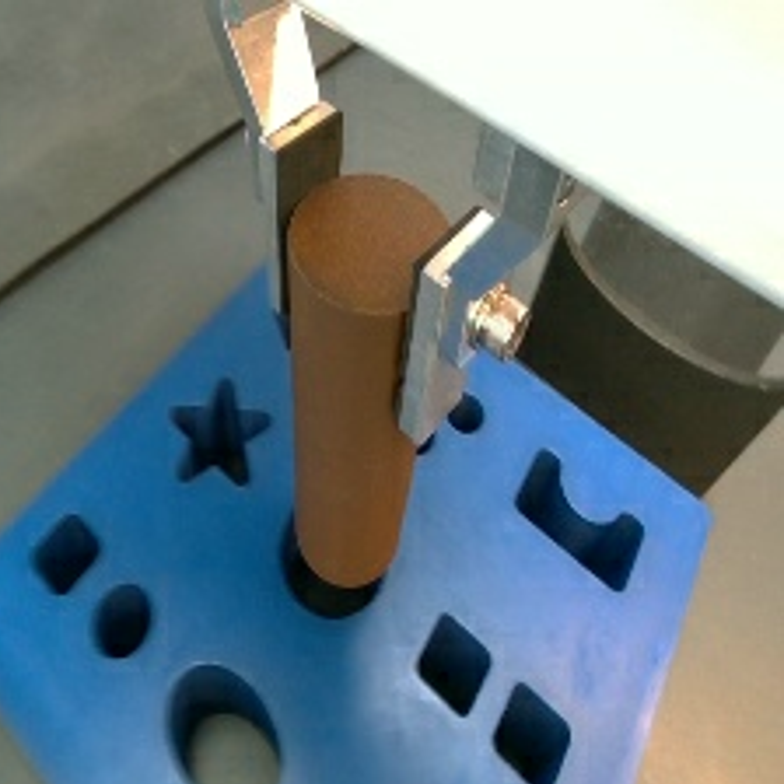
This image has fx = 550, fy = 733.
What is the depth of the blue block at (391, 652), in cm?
20.5
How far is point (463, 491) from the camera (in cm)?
23.8
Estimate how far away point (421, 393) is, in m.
0.129
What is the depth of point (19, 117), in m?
0.334
